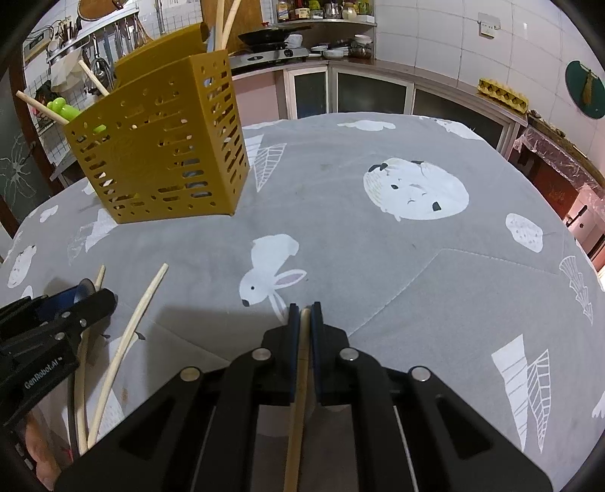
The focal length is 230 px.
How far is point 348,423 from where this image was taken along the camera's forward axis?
0.089 meters

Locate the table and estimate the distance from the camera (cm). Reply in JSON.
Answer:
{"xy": [378, 246], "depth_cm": 15.4}

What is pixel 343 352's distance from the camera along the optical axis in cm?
8.0

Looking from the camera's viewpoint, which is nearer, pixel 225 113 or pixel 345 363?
pixel 345 363

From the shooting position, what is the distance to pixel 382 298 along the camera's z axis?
13.1cm

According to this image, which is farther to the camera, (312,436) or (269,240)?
(269,240)

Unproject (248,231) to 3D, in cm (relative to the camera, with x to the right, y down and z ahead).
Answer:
(-4.1, -1.3, 17.1)

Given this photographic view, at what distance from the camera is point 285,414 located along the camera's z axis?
9.3 cm

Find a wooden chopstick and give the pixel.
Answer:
[298,379]

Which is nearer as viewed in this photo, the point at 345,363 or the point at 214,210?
the point at 345,363

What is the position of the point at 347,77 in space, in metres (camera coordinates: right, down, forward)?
(0.252, -0.972, 1.050)

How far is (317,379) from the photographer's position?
72 mm

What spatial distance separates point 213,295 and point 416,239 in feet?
0.478

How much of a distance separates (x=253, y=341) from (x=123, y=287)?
11.9 cm

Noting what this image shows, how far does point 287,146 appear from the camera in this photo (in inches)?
9.66

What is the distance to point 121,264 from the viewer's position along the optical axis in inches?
6.21

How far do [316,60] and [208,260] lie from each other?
1.406 m

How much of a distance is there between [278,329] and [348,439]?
67mm

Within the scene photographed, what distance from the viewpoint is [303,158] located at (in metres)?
0.228
